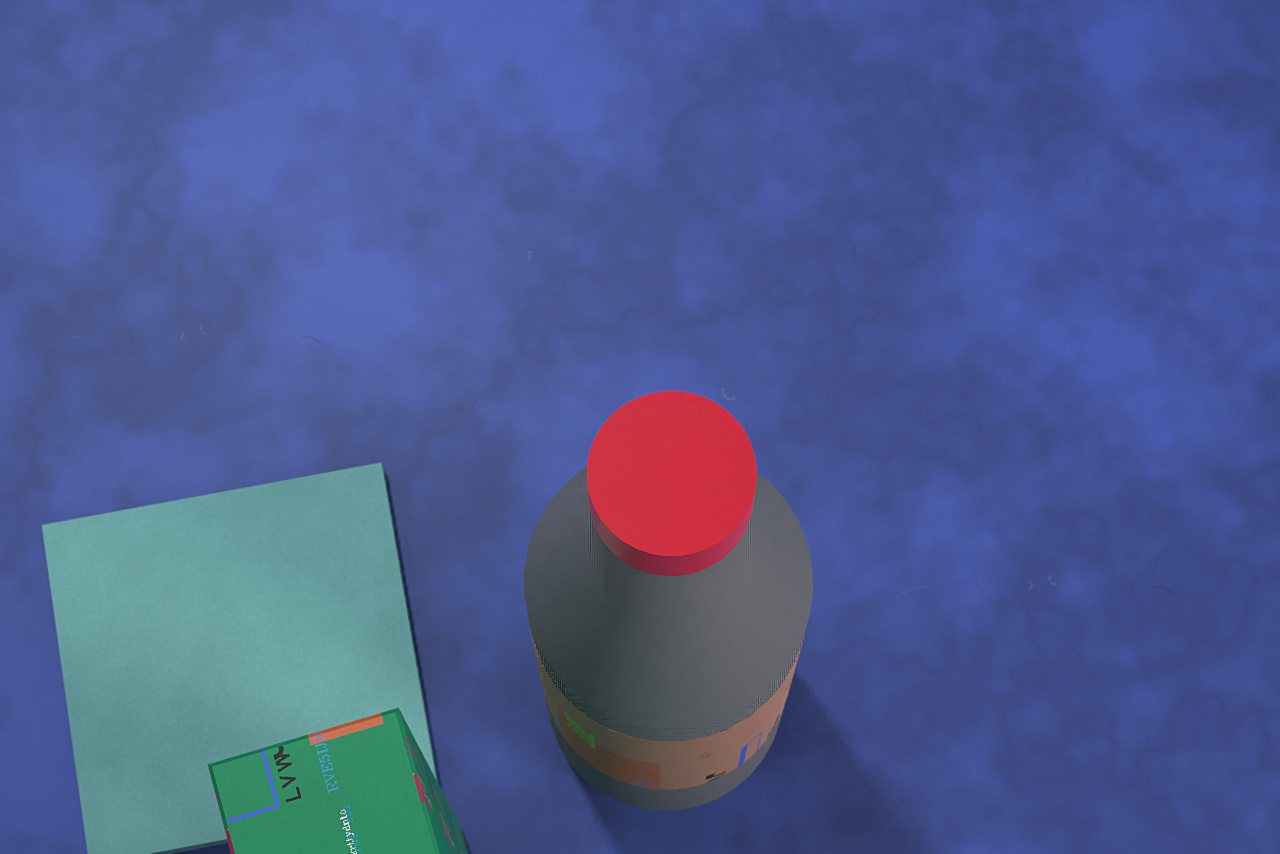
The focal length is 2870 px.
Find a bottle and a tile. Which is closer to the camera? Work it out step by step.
Bottle: pixel (667, 605), depth ≈ 54.2 cm
Tile: pixel (223, 643), depth ≈ 72.5 cm
Depths: 54.2 < 72.5
Closer to the camera: bottle
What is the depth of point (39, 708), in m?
0.728
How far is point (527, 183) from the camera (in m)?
0.764
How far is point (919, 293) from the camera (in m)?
0.756
